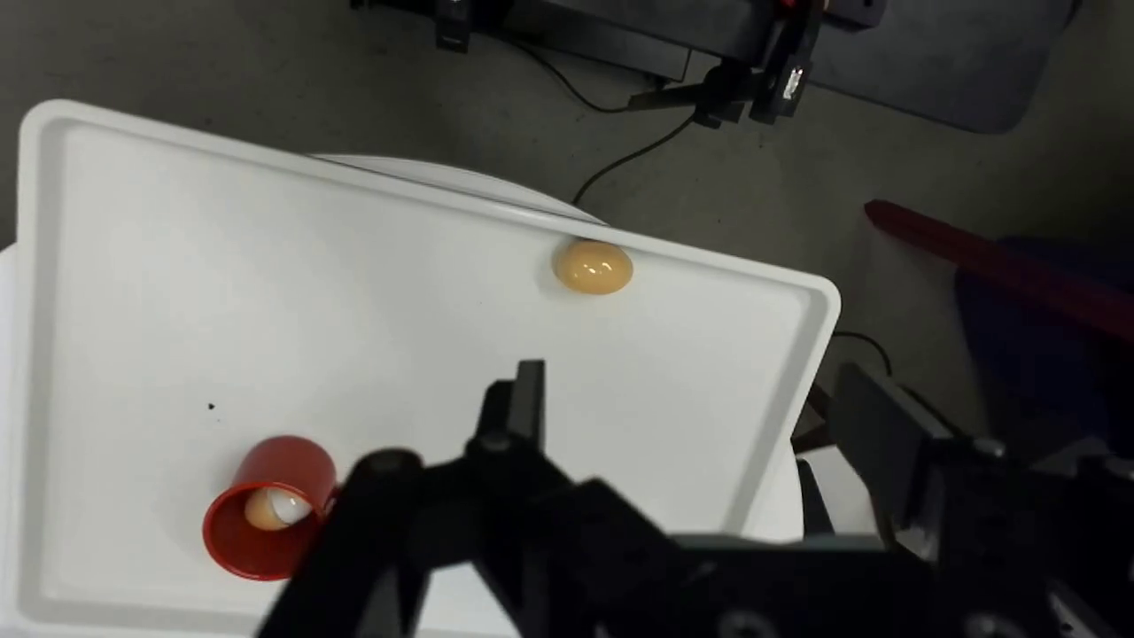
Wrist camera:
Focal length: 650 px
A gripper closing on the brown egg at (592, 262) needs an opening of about 4.3 cm.
